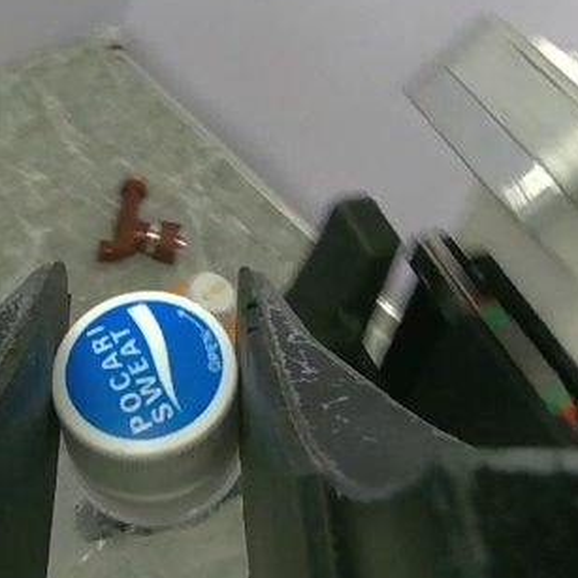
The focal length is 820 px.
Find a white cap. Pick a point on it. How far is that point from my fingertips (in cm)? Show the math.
Where the fingertips would meet: pixel (158, 287), depth ≈ 14.9 cm
White cap: pixel (145, 360), depth ≈ 12.5 cm
Forward = object depth - fingertip depth = 12.5 - 14.9 = -2.4 cm
Right of the fingertips ≈ -0.1 cm
Down from the fingertips ≈ 0.8 cm
Distance = sqrt(forward^2 + right^2 + down^2) = sqrt((-2.4)^2 + (-0.1)^2 + 0.8^2) = 2.5 cm
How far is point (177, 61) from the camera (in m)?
0.97
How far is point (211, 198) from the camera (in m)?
0.87
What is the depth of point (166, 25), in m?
0.96
